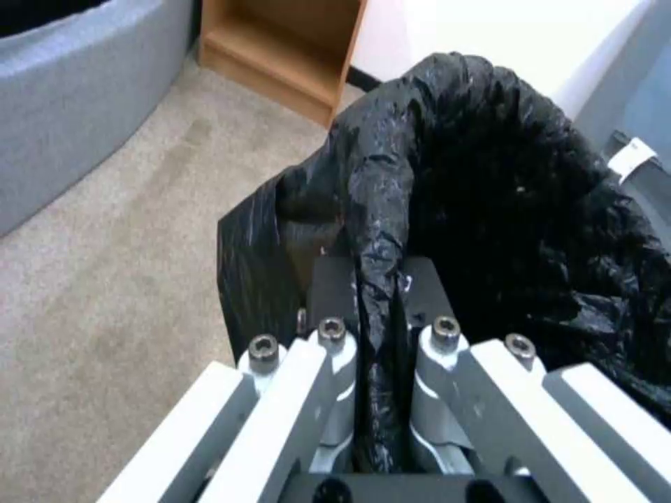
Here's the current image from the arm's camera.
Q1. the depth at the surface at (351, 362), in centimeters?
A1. Approximately 7.8cm.

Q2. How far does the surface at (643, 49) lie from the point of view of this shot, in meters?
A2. Maybe 1.018m.

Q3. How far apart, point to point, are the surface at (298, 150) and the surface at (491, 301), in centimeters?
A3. Just about 71.8cm.

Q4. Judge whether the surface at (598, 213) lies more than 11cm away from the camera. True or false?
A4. true

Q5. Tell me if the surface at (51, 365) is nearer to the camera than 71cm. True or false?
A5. true

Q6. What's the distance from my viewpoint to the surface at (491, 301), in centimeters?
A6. Its depth is about 23.4cm.

